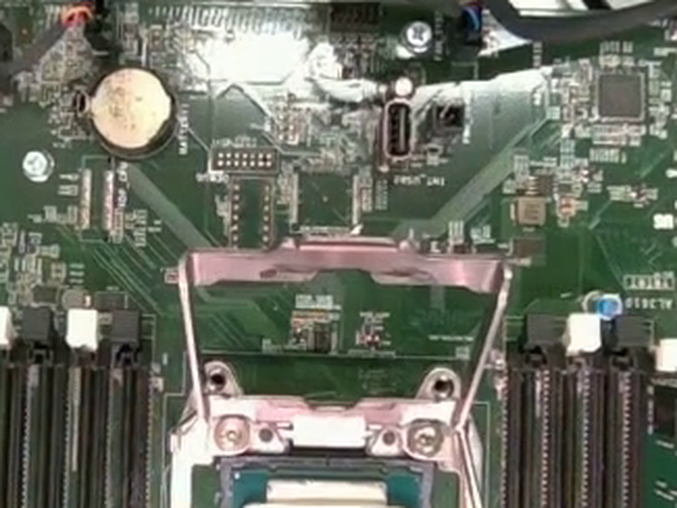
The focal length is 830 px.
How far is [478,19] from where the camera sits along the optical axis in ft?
0.639

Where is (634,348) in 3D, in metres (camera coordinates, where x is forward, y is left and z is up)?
(0.203, -0.071, -0.023)

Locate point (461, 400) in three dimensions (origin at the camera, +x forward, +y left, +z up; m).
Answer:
(0.205, -0.030, -0.036)

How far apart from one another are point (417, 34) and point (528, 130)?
0.122 feet

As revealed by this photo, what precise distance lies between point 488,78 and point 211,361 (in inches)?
3.95

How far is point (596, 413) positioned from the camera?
205 millimetres

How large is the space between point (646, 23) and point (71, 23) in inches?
5.68

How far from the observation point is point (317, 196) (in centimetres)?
21.0

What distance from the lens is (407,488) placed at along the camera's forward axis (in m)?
0.199

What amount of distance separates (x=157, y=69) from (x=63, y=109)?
0.085ft

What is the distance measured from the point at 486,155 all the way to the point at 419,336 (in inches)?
1.93

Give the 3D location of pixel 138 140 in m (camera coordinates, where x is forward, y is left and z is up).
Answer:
(0.202, 0.049, 0.028)

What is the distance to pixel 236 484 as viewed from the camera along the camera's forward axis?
0.197 m

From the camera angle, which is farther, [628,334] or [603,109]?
[603,109]

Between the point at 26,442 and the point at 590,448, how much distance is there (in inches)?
5.48

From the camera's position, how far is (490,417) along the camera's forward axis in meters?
0.207

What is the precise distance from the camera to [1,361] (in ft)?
0.630

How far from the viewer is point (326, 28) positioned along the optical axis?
214 mm

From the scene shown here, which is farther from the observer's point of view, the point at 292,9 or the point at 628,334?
the point at 292,9

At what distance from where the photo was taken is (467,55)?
0.705ft
